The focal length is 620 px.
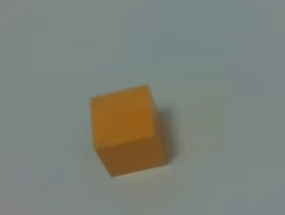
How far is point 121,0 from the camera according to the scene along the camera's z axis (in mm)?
516

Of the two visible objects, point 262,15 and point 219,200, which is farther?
point 262,15

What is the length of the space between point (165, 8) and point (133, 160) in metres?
0.155

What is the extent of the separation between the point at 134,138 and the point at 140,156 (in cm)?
2.1

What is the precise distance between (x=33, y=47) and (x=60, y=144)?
10.5cm

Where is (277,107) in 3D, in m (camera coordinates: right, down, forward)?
(0.091, 0.000, 0.417)

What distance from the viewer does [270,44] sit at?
0.452 meters

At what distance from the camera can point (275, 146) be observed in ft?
1.307

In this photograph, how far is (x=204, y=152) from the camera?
0.408 meters

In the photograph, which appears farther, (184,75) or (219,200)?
(184,75)

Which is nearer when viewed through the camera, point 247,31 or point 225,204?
point 225,204

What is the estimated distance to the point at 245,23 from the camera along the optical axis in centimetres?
47.0

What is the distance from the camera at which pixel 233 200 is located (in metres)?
0.383

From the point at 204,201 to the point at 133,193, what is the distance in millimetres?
47

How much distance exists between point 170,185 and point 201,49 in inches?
4.60

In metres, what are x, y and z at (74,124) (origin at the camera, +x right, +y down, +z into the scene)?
(-0.049, 0.012, 0.446)

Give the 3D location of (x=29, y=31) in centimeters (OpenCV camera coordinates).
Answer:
(-9.5, -6.3, 51.7)

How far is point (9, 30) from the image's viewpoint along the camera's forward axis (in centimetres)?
52.3

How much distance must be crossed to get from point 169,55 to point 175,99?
0.140 ft

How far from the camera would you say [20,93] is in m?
0.475

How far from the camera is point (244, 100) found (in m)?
0.426
